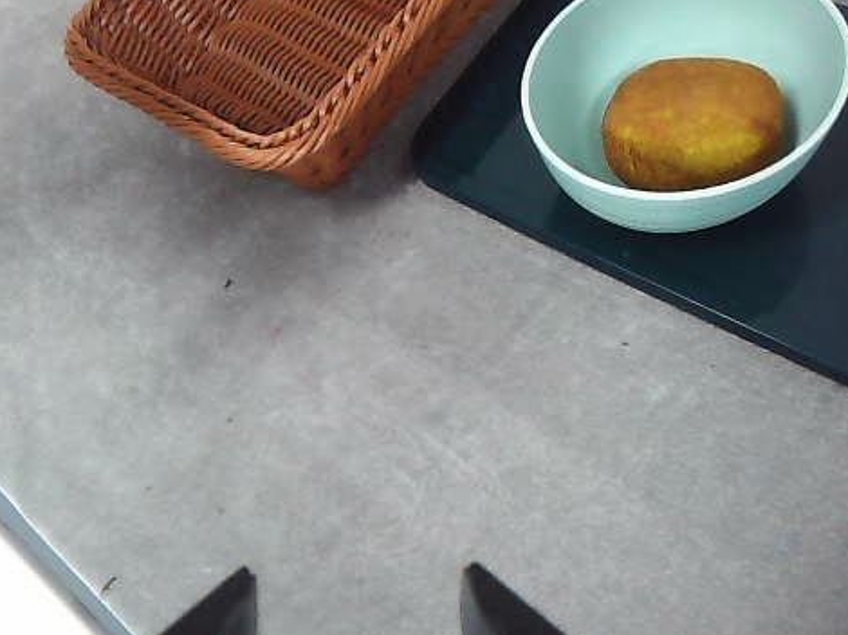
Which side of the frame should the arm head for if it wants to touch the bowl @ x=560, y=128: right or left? right
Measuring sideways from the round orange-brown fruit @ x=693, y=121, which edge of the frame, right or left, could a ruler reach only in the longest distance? left
